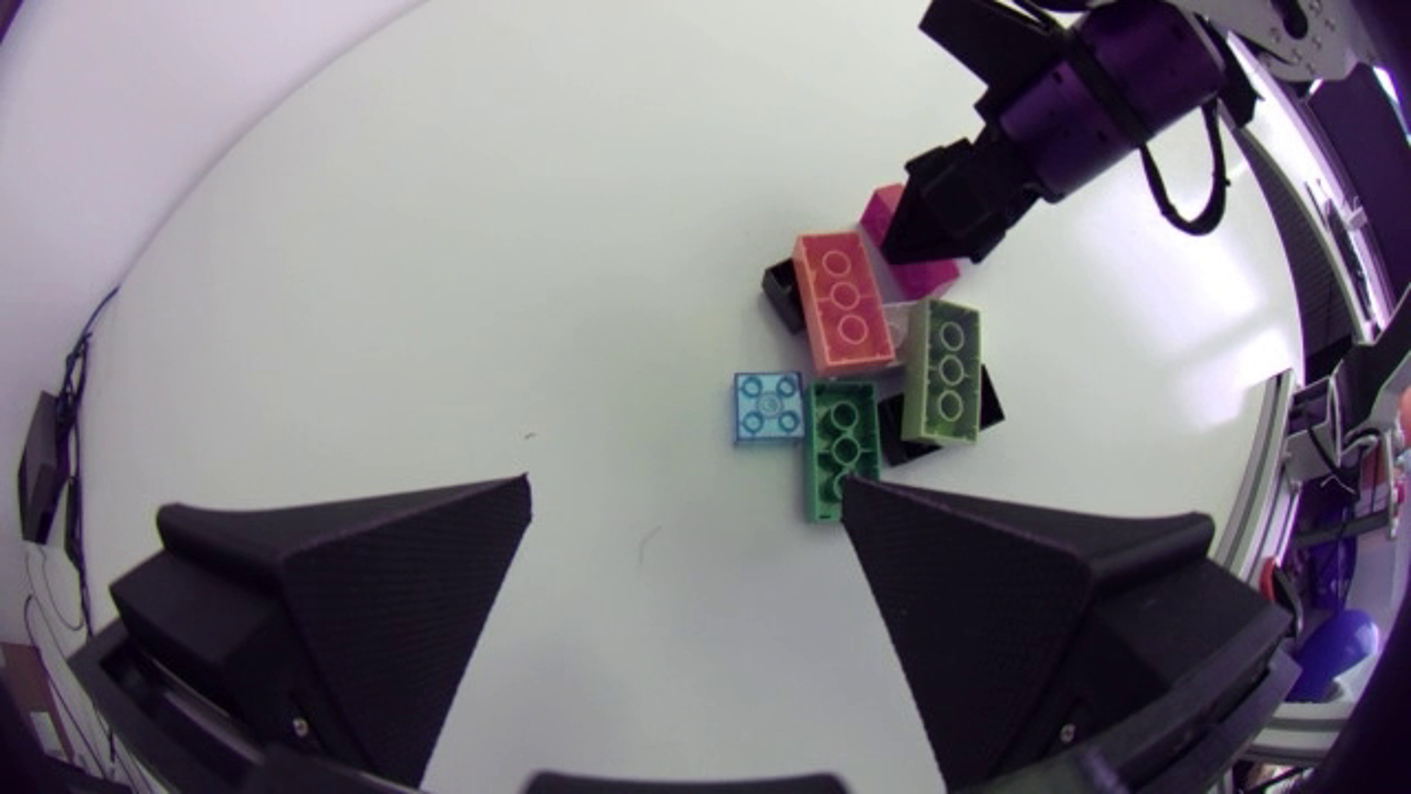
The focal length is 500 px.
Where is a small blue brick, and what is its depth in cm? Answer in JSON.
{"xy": [766, 389], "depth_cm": 22.5}
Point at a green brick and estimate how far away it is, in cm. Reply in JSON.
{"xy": [942, 362], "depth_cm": 20.3}
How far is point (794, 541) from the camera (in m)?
0.220
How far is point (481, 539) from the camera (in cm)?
8.6
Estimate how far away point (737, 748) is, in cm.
18.7
